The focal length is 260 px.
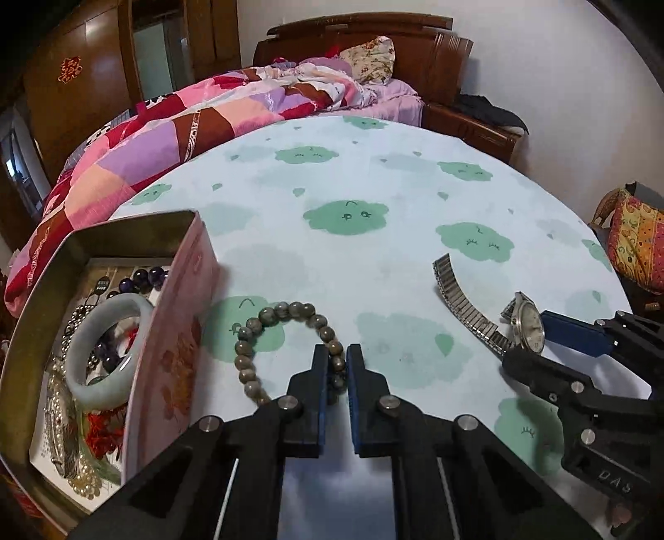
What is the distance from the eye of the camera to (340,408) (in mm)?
112

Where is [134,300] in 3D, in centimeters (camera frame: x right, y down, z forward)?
(-11.1, 0.8, 11.0)

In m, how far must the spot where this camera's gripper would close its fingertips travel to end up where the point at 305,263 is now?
0.064

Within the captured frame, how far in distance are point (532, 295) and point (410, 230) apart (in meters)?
0.108

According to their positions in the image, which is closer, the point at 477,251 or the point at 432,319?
the point at 432,319

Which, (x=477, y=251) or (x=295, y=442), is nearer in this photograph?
(x=295, y=442)

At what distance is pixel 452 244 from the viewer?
0.579 ft

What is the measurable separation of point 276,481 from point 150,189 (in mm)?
320

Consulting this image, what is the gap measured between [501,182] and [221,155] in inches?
13.53

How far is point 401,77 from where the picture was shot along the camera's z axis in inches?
43.10

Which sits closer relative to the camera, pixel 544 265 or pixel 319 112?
pixel 544 265

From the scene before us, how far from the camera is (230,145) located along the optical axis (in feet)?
0.936

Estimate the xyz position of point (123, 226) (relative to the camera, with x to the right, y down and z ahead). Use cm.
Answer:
(-15.7, -4.4, 13.7)

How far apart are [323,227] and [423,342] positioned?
0.109 meters

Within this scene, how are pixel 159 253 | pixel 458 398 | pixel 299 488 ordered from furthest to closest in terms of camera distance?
pixel 159 253 > pixel 458 398 > pixel 299 488

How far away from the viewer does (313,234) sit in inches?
7.22

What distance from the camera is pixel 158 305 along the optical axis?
0.296 ft

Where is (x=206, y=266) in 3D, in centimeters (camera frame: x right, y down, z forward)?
(-7.9, -1.2, 14.3)

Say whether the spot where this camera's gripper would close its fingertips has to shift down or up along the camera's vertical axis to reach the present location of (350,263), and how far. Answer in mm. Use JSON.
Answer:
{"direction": "up", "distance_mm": 50}

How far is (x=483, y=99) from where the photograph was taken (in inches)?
39.99

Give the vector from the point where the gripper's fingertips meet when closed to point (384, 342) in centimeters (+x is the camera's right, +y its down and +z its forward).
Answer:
(2.7, -0.5, 0.3)

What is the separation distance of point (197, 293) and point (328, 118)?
0.321 metres

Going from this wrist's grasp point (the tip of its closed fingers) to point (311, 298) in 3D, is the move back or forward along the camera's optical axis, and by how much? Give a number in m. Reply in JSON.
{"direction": "forward", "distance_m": 0.020}

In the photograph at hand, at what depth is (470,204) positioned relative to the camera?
208mm

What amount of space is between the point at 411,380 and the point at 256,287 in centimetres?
10.7

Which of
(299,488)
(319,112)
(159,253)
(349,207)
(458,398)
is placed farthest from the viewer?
(319,112)

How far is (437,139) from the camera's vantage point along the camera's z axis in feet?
0.959
